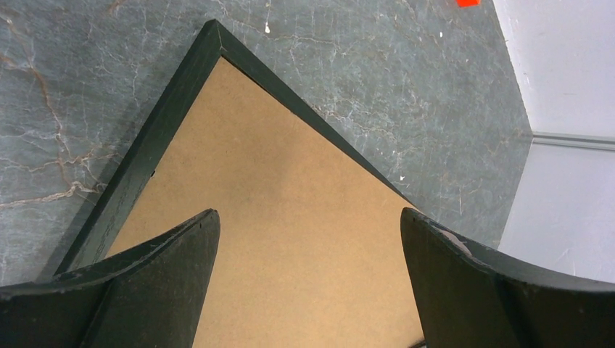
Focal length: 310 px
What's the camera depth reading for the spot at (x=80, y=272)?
7.7 centimetres
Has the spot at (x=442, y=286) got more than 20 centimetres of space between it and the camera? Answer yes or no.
no
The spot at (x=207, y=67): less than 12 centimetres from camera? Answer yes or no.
no
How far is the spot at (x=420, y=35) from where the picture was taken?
38.9 centimetres
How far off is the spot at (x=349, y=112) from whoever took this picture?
32.7 centimetres
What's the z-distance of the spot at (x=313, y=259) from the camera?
32.3 centimetres
